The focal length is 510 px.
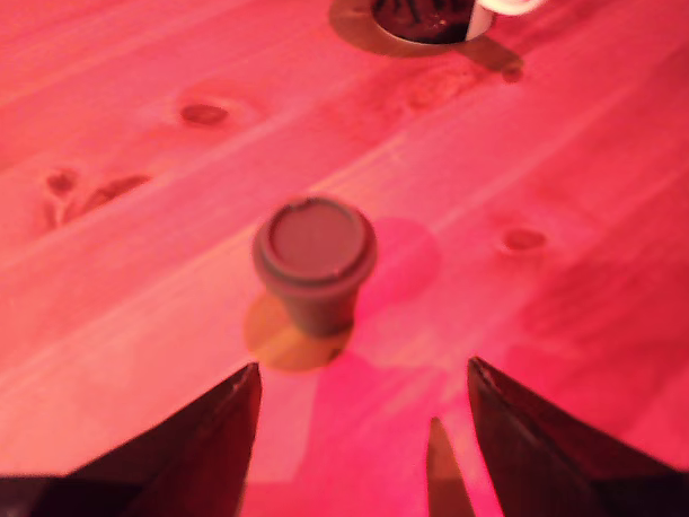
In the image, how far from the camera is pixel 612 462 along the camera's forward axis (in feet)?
0.252

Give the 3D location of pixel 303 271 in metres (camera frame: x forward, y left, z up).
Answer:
(0.134, 0.011, -0.003)

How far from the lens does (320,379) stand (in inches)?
6.31

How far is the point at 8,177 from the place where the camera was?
0.711 ft

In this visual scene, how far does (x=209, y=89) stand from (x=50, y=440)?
0.169m

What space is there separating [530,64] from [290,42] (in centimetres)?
12.3

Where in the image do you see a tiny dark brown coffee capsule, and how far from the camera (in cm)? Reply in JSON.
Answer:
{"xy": [312, 262], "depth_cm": 13.6}

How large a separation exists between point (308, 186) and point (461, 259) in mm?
69

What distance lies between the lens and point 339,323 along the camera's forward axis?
165 mm

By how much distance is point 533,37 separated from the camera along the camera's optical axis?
10.51 inches

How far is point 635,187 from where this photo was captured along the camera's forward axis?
20.5 cm

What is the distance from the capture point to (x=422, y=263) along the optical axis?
18.6 centimetres

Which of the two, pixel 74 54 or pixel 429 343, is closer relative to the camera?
pixel 429 343

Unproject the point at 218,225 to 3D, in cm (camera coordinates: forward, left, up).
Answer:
(19.9, 4.9, 1.3)

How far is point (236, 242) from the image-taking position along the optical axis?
193mm

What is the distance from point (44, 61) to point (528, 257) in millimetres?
258

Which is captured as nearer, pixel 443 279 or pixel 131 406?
pixel 131 406

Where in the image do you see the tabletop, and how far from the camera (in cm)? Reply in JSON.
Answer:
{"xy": [203, 113], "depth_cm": 23.9}
